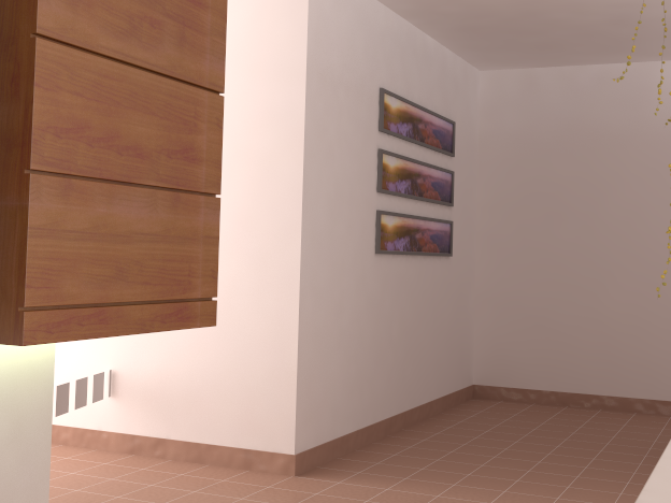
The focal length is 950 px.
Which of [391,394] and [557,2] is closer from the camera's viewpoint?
[557,2]

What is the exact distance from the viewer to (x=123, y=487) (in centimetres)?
423

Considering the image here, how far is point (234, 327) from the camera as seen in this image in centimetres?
469

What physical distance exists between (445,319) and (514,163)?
139 cm

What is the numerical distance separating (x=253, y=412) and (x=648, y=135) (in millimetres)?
3745

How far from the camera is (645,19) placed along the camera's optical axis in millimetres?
5613

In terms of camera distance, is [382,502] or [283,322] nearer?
[382,502]

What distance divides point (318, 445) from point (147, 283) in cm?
221

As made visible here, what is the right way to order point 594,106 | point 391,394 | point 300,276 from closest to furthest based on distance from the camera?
point 300,276
point 391,394
point 594,106

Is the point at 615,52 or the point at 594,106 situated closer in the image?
the point at 615,52

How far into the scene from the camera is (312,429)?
4716mm

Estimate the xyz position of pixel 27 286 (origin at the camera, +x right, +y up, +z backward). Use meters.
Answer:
(-0.76, -0.09, -2.35)

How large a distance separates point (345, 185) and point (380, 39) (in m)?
0.97

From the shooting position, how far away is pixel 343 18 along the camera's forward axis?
4934mm

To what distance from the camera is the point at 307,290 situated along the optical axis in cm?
462

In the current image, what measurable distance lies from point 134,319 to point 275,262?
1876 millimetres

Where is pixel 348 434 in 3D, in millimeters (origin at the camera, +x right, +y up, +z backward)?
(71, -971, -5103)

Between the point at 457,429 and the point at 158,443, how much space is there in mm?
1955

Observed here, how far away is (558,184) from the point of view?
703 centimetres

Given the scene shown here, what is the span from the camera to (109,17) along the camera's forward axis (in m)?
2.60

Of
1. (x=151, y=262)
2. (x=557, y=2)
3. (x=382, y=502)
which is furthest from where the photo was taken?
(x=557, y=2)

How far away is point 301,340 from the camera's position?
4.58 m

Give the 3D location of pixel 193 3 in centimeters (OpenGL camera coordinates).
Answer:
(-45, 78, -298)
